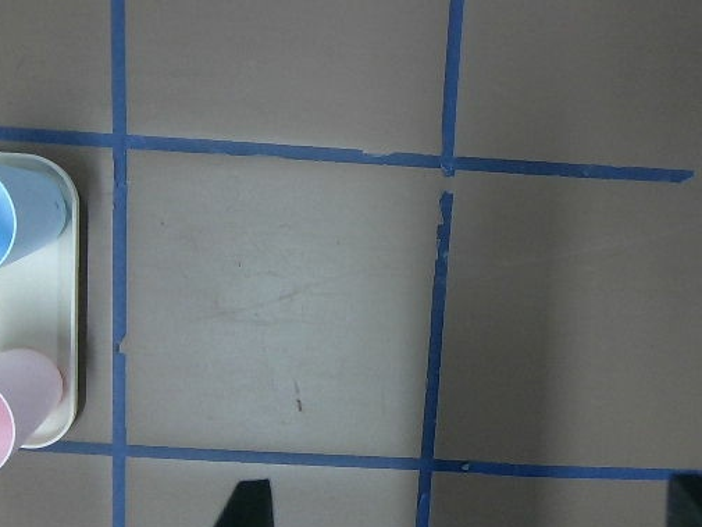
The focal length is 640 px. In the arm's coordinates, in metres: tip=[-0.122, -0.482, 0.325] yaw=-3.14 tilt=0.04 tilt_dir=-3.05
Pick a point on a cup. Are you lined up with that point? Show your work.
Cup: pixel (15, 387)
Going straight down, the gripper lands at: (420, 285)
Gap right in the image ≈ -0.271 m
Gap up in the image ≈ -0.052 m
Image right, in the arm's axes = (cos(yaw), sin(yaw)) = (cos(-3.14), sin(-3.14)) = (-1.000, -0.002)
Image up, in the arm's axes = (-sin(yaw), cos(yaw)) = (0.002, -1.000)
Move = gap right × image right + gap up × image up = -0.271 × (-1.000, -0.002) + (-0.052) × (0.002, -1.000) = (0.271, 0.053) m
Goal = tip + move = (-0.122, -0.482) + (0.271, 0.053) = (0.149, -0.429) m
Length of the move = √(0.271² + 0.053²) = 0.276 m
Lined up (within 0.02 m)? 0.276 ≥ 0.02, so no
